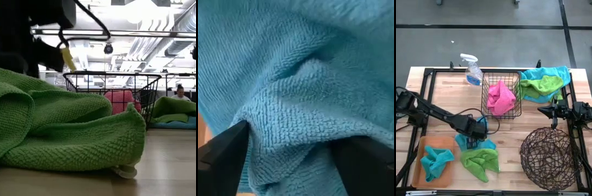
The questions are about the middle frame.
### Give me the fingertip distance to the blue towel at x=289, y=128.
27mm.

